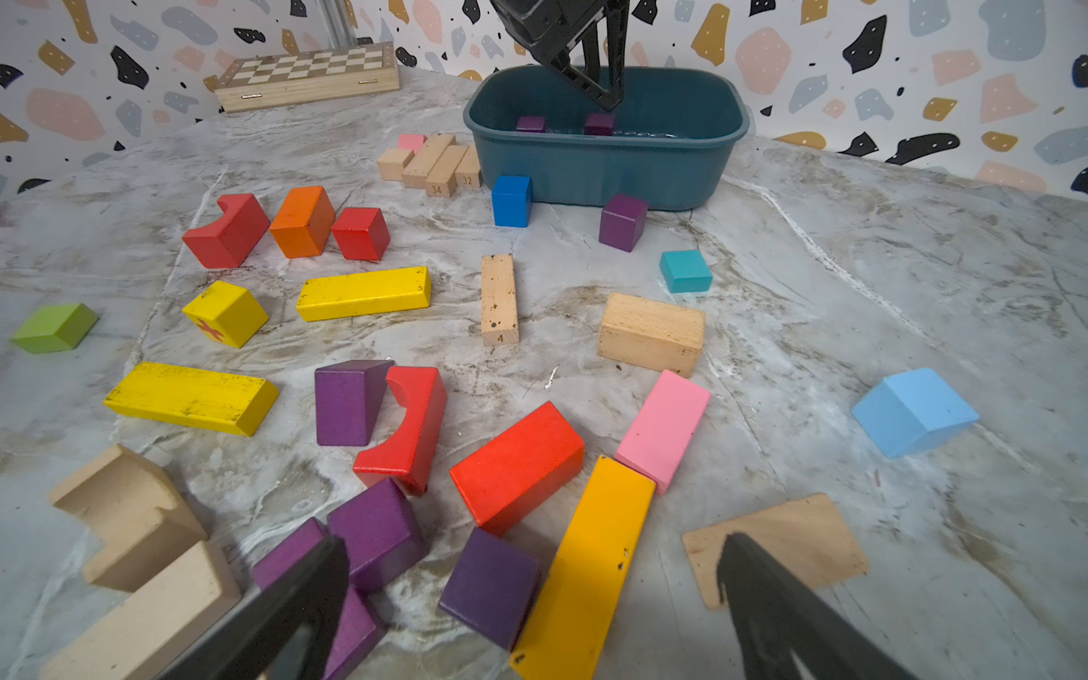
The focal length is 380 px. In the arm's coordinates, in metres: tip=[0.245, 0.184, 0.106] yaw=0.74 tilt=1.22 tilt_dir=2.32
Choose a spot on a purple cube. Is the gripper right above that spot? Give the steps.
Purple cube: at (489, 591)
Spot straight below the gripper: (547, 618)
Gap right in the image ≈ -0.022 m
Gap up in the image ≈ 0.006 m
Image right, in the arm's axes = (cos(yaw), sin(yaw)) = (cos(0.74), sin(0.74)) = (0.738, 0.674)
Image up, in the arm's axes = (-sin(yaw), cos(yaw)) = (-0.674, 0.738)
Move = gap right · image right + gap up · image up = -0.022 · (0.738, 0.674) + 0.006 · (-0.674, 0.738) = (-0.020, -0.010) m
New position = tip + move = (0.245, 0.184) + (-0.020, -0.010) = (0.225, 0.174) m
Distance to move = √((-0.020)² + (-0.010)²) = 0.022 m
Lined up (within 0.02 m)? 0.022 ≥ 0.02, so no
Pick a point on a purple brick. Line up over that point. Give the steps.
Purple brick: at (349, 383)
Spot straight below the gripper: (547, 618)
Gap right in the image ≈ -0.109 m
Gap up in the image ≈ 0.101 m
Image right, in the arm's axes = (cos(yaw), sin(yaw)) = (cos(0.74), sin(0.74)) = (0.738, 0.674)
Image up, in the arm's axes = (-sin(yaw), cos(yaw)) = (-0.674, 0.738)
Move = gap right · image right + gap up · image up = -0.109 · (0.738, 0.674) + 0.101 · (-0.674, 0.738) = (-0.149, 0.001) m
New position = tip + move = (0.245, 0.184) + (-0.149, 0.001) = (0.096, 0.185) m
Distance to move = √((-0.149)² + 0.001²) = 0.149 m
Already lined up (within 0.02 m)? 0.149 ≥ 0.02, so no
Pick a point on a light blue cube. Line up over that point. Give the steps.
Light blue cube: at (912, 412)
Spot straight below the gripper: (547, 618)
Gap right in the image ≈ 0.179 m
Gap up in the image ≈ 0.075 m
Image right, in the arm's axes = (cos(yaw), sin(yaw)) = (cos(0.74), sin(0.74)) = (0.738, 0.674)
Image up, in the arm's axes = (-sin(yaw), cos(yaw)) = (-0.674, 0.738)
Move = gap right · image right + gap up · image up = 0.179 · (0.738, 0.674) + 0.075 · (-0.674, 0.738) = (0.082, 0.176) m
New position = tip + move = (0.245, 0.184) + (0.082, 0.176) = (0.327, 0.360) m
Distance to move = √(0.082² + 0.176²) = 0.194 m
Already lined up (within 0.02 m)? 0.194 ≥ 0.02, so no
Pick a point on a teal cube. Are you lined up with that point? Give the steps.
Teal cube: at (685, 270)
Spot straight below the gripper: (547, 618)
Gap right in the image ≈ 0.104 m
Gap up in the image ≈ 0.195 m
Image right, in the arm's axes = (cos(yaw), sin(yaw)) = (cos(0.74), sin(0.74)) = (0.738, 0.674)
Image up, in the arm's axes = (-sin(yaw), cos(yaw)) = (-0.674, 0.738)
Move = gap right · image right + gap up · image up = 0.104 · (0.738, 0.674) + 0.195 · (-0.674, 0.738) = (-0.055, 0.214) m
New position = tip + move = (0.245, 0.184) + (-0.055, 0.214) = (0.190, 0.398) m
Distance to move = √((-0.055)² + 0.214²) = 0.221 m
Lined up (within 0.02 m)? 0.221 ≥ 0.02, so no
